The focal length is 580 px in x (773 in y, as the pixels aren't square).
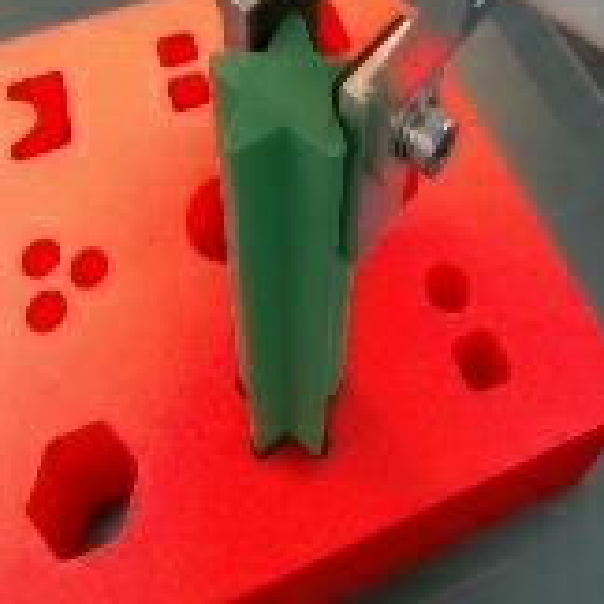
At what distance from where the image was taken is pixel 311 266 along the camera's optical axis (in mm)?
142

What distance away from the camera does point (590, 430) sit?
202mm

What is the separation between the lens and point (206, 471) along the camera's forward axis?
19.0cm

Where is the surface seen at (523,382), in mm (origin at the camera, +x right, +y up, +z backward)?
(79, -21, -207)

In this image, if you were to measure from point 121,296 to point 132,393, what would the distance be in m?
0.032

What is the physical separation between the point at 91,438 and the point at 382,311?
0.362 ft

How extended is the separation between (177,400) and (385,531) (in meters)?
0.077

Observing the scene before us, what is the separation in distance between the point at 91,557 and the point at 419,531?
10.9cm

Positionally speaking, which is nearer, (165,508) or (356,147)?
(356,147)

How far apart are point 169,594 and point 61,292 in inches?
3.84

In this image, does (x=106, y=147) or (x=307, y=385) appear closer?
(x=307, y=385)

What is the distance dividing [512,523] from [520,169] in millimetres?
154

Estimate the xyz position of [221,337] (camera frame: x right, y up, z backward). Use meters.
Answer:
(-0.029, -0.010, -0.212)

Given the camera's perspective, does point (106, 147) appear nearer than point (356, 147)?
No

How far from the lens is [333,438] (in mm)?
197

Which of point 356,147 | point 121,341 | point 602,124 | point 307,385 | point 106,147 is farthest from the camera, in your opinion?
point 602,124

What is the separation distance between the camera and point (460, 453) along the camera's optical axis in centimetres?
19.6

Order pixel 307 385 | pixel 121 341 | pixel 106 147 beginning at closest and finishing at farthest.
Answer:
pixel 307 385 < pixel 121 341 < pixel 106 147

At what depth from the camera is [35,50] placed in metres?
0.281

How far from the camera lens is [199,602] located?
0.565ft

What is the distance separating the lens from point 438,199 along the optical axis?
0.244 meters

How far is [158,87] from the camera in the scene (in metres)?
0.270

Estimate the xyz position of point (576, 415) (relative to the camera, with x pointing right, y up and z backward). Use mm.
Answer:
(95, -30, -202)
